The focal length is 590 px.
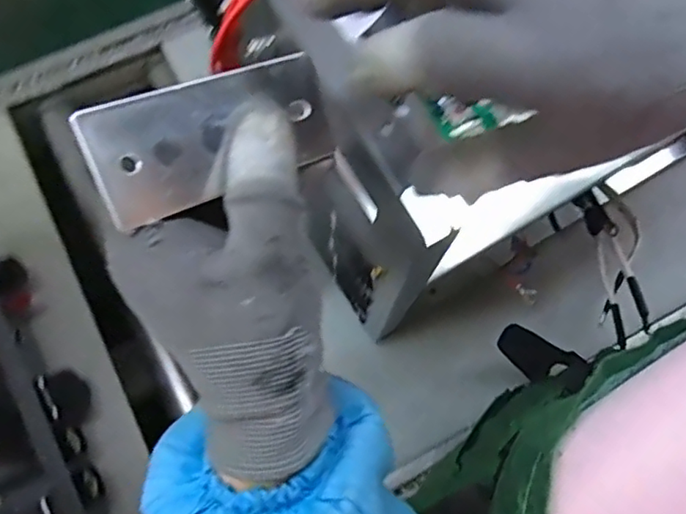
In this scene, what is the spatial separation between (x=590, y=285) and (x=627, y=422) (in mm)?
447

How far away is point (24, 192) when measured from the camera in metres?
0.730

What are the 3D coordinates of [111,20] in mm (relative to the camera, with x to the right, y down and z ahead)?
(-304, -311, 781)

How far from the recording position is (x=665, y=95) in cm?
18.0

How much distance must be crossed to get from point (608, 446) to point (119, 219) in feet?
0.682

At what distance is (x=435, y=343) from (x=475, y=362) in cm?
5.3

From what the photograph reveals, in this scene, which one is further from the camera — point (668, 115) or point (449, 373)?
point (449, 373)

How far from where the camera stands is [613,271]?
24.04 inches

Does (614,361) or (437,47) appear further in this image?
(614,361)

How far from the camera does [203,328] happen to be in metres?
0.206

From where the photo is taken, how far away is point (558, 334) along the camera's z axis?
66.2cm

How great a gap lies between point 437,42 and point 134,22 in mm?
713

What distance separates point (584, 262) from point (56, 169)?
2.150 feet

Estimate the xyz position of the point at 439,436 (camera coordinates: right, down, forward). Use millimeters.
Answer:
(107, 199, 648)

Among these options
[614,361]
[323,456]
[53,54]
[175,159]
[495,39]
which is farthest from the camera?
[53,54]

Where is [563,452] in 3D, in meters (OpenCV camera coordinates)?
(0.095, 0.084, 0.249)

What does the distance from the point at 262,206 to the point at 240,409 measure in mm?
76

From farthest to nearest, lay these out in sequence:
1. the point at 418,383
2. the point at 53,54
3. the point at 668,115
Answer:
the point at 53,54 > the point at 418,383 > the point at 668,115

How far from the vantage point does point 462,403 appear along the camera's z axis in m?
0.658

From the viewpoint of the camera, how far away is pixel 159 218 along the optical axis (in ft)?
0.675

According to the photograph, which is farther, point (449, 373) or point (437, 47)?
point (449, 373)

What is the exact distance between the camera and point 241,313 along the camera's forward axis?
0.200m

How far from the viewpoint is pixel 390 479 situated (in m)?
0.644
